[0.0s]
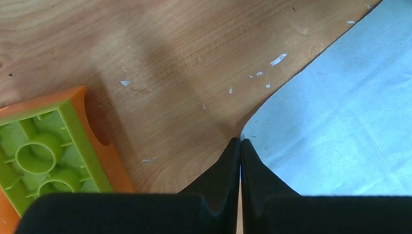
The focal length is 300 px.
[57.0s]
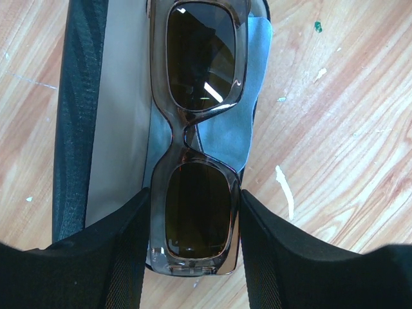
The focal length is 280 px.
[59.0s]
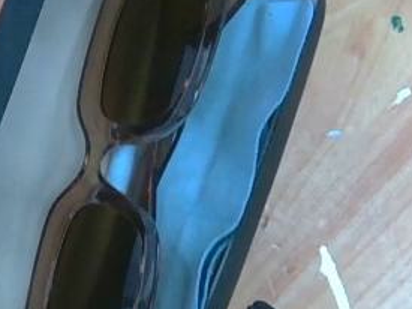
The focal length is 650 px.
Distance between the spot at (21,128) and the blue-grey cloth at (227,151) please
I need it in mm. 58
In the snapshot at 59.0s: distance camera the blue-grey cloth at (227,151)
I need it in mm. 189
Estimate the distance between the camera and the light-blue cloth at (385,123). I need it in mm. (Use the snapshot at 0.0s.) 153
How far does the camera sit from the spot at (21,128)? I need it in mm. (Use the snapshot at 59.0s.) 172
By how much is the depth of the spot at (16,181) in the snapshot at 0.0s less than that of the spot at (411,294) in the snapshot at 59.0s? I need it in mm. 103
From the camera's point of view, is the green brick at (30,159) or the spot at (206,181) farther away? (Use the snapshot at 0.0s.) green brick at (30,159)
